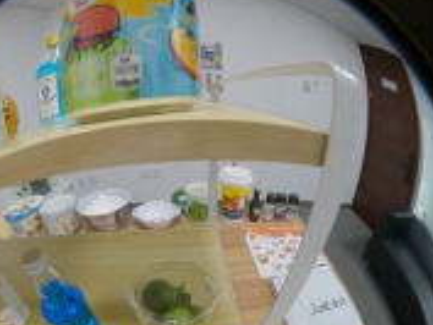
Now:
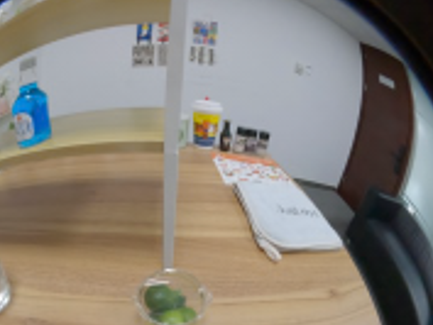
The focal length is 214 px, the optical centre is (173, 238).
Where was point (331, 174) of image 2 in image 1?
[346, 191]
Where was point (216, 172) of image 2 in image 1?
[251, 259]
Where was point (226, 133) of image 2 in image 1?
[256, 203]
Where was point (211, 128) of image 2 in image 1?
[241, 201]
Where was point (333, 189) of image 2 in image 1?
[348, 206]
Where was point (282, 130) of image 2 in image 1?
hidden
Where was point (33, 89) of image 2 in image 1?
[62, 299]
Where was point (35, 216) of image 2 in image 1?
out of view
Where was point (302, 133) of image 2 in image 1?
hidden
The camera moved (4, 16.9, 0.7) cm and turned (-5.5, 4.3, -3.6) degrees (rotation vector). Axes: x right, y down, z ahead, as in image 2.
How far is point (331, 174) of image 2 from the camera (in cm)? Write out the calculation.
In image 1: (346, 191)
Lens distortion: too large to triangulate
Depth: about 206.3 cm
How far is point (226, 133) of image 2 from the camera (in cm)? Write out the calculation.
In image 1: (256, 203)
Lens distortion: too large to triangulate
Depth: about 55.5 cm
